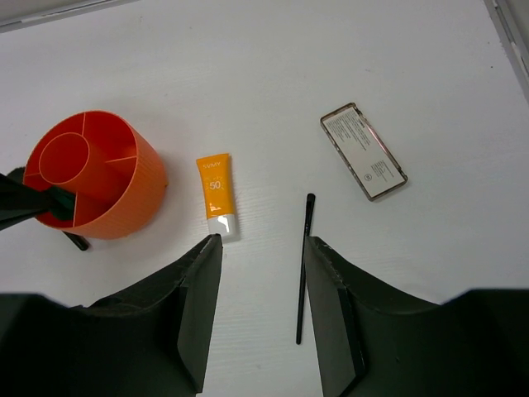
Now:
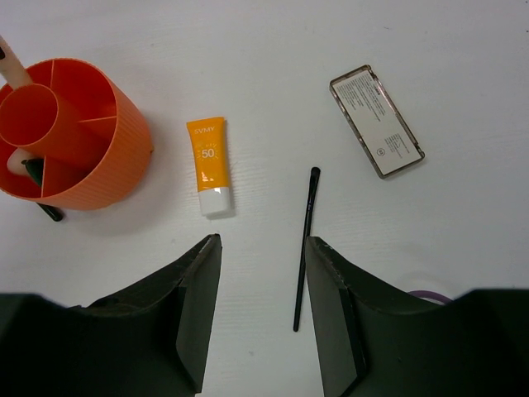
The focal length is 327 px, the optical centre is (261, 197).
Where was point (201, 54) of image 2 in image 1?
[208, 100]
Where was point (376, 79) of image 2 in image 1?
[361, 114]
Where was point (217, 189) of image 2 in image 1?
[224, 217]
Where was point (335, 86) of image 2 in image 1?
[325, 122]
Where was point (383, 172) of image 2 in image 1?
[371, 195]
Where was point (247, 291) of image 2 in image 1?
[253, 308]
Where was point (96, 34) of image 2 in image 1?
[119, 88]
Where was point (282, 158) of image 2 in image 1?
[280, 187]
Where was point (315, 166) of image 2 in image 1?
[310, 193]
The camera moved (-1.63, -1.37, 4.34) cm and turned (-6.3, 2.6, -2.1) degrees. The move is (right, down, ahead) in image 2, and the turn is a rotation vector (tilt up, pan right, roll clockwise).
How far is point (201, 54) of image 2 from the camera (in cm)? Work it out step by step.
In image 1: (208, 100)
Lens distortion: small
Corrected for the turn = (208, 100) rotated by (6.3, -2.6, 2.1) degrees = (195, 56)
Parallax in x = 195 - 201 = -6 px, too small to triangulate
Depth ≈ 41.8 cm
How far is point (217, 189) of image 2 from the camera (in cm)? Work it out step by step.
In image 1: (224, 217)
Lens distortion: small
Corrected for the turn = (224, 217) rotated by (6.3, -2.6, 2.1) degrees = (209, 179)
Parallax in y = 179 - 189 = -10 px
Pixels from centre = 179 - 197 = -18 px
Depth = (focal length · move down - pixels from centre · move ahead) / parallax = (327 · (-1.37) - (-18) · 4.34) / (-10) = (-447.99 - (-78.12)) / (-10) = -369.87 / (-10) = 37.0 cm
